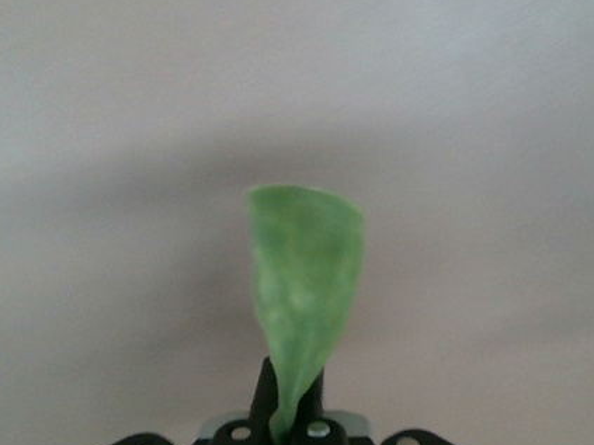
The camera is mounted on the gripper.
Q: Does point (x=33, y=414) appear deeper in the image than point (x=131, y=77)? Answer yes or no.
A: Yes
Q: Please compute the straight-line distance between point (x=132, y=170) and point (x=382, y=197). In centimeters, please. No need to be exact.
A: 13 centimeters
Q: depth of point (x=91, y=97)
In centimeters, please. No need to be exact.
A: 27 centimeters
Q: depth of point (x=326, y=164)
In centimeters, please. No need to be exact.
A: 27 centimeters
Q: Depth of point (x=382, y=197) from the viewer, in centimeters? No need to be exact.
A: 27 centimeters
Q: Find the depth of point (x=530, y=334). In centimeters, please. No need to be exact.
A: 28 centimeters
